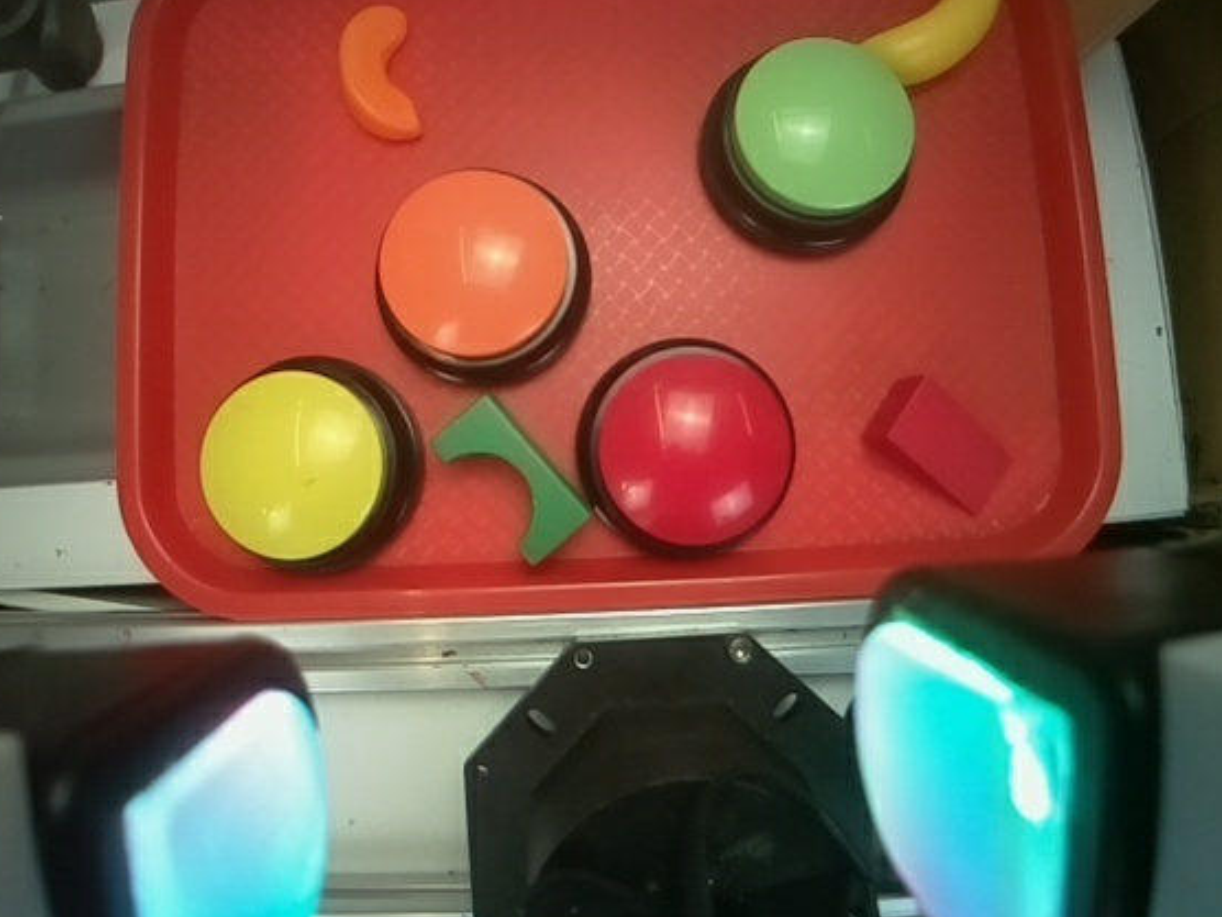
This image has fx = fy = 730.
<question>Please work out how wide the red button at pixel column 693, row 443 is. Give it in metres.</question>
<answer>~0.081 metres</answer>
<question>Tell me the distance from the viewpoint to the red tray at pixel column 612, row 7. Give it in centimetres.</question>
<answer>~31.3 centimetres</answer>
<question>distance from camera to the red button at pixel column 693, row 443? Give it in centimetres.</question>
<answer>~27.0 centimetres</answer>
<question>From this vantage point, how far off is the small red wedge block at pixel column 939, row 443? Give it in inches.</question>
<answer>~11.6 inches</answer>
